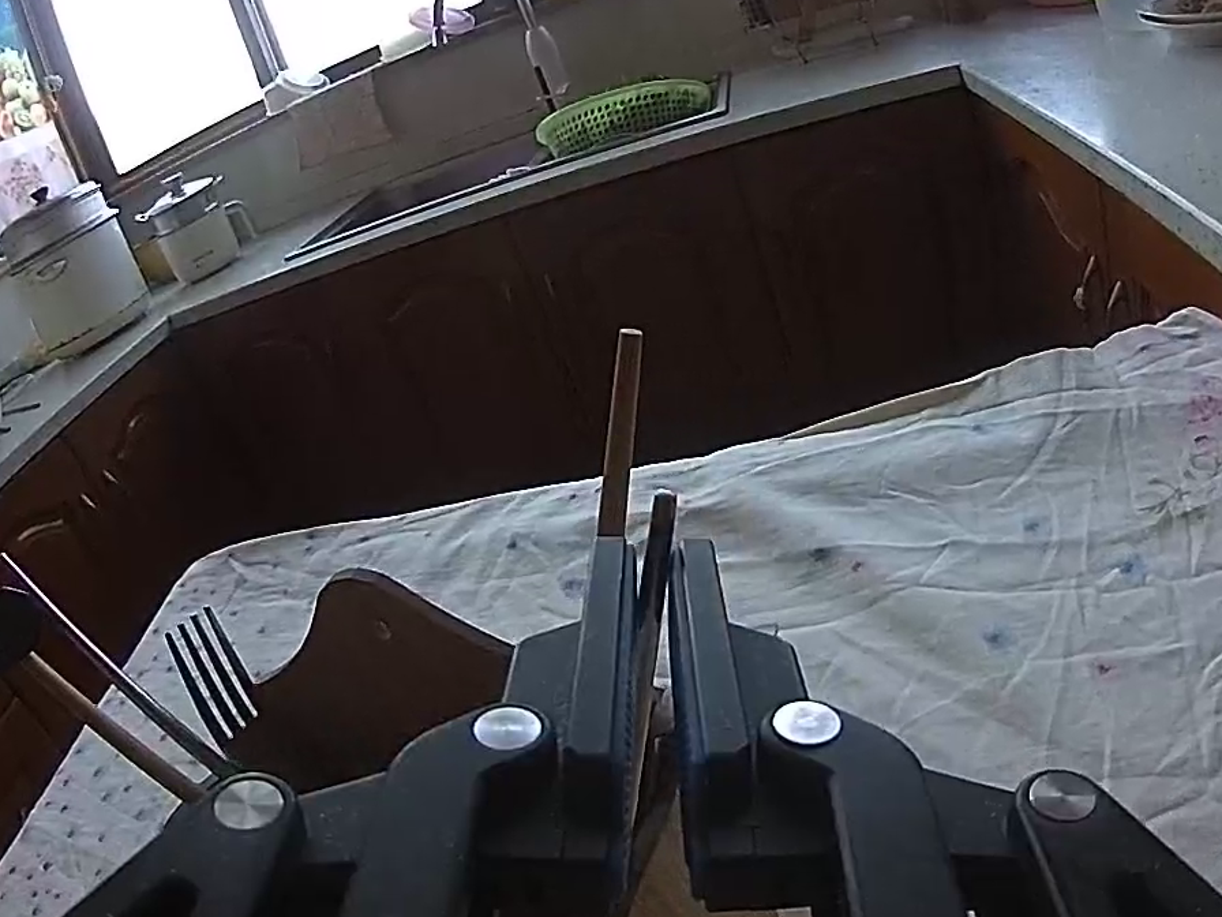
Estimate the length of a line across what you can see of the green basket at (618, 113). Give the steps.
Physical span ~ 30.0 cm
Edges: (538, 140), (710, 85)
Span in pixels = sqrt((710 - 538)**2 + (140 - 85)**2) = 181 px
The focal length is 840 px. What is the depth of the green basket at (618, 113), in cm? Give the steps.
Depth = focal length * physical span / span in pixels = 840 * 30.0 / 181 = 139.2 cm
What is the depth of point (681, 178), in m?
1.233
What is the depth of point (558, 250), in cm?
130.0
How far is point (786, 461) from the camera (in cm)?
47.5
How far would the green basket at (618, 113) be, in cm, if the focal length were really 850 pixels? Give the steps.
Depth = focal length * physical span / span in pixels = 850 * 30.0 / 181 = 140.9 cm
